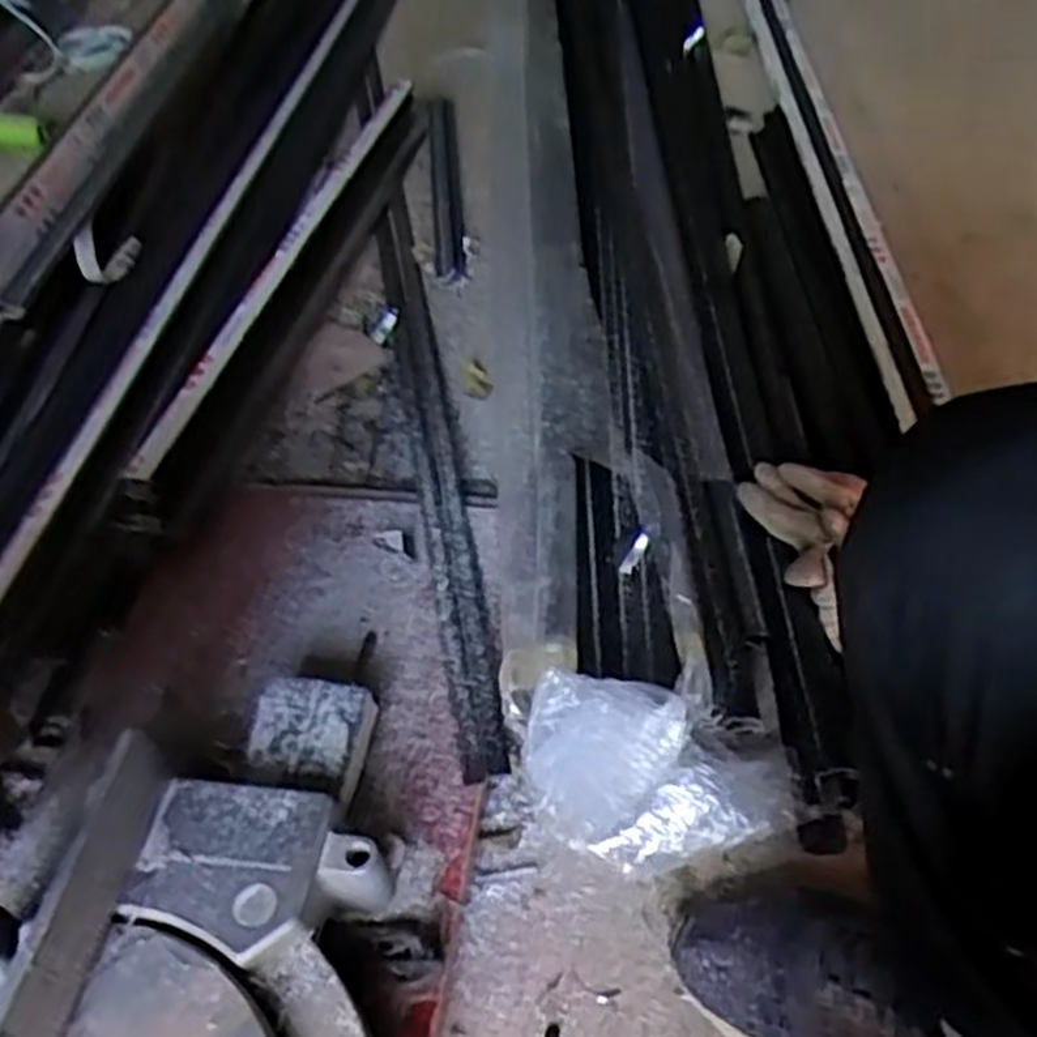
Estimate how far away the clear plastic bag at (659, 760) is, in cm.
70.6
